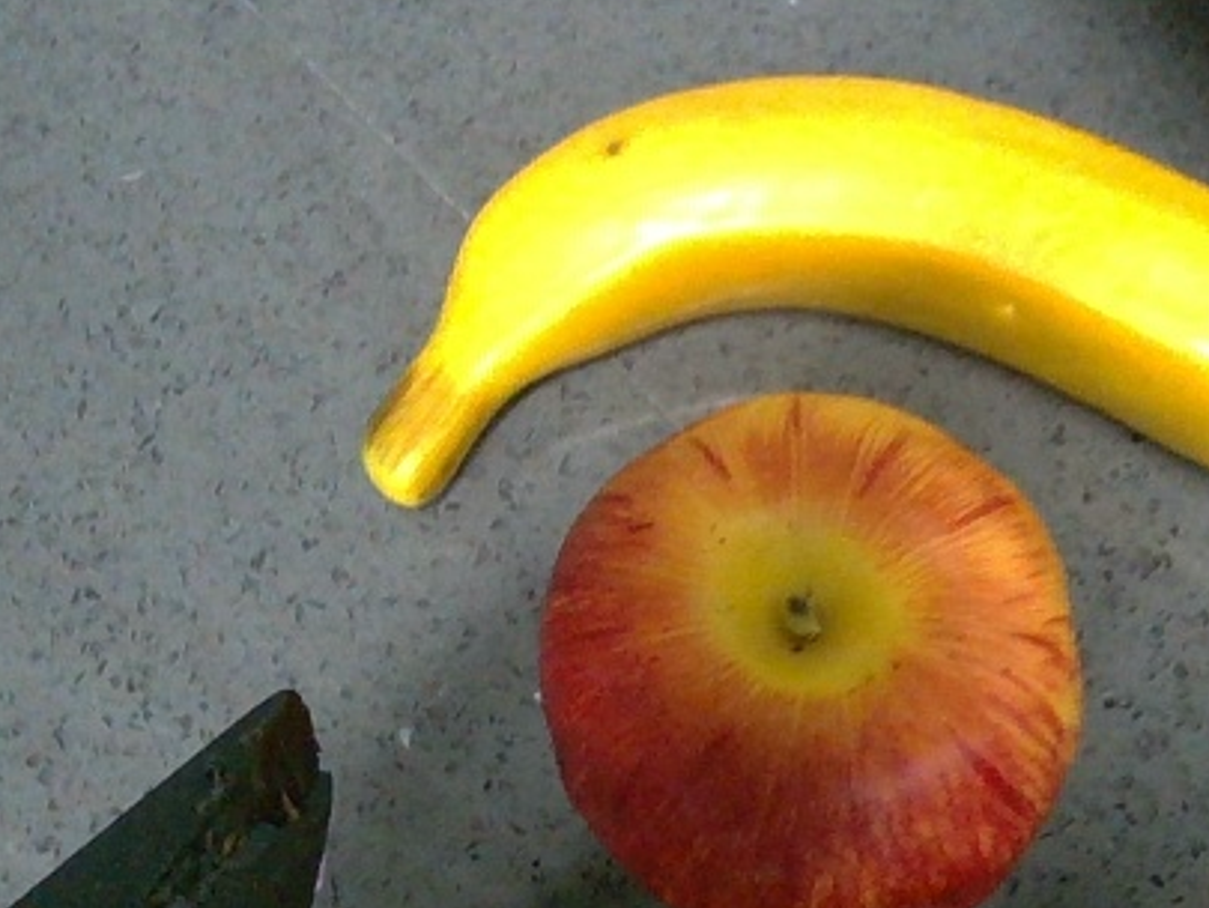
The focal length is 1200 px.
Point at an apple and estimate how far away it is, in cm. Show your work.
Position in the image: (813, 673)
Edge pixels: (541, 672), (1079, 672)
Apparent span = 1079 - 541 = 538 px
Physical span: about 6.2 cm
Depth = focal length * physical span / apparent span = 1200 * 6.2 / 538 = 13.8 cm
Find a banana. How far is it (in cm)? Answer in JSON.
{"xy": [965, 219], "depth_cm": 19.4}
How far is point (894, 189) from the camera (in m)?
0.196
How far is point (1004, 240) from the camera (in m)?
0.192
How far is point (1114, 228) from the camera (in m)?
0.189
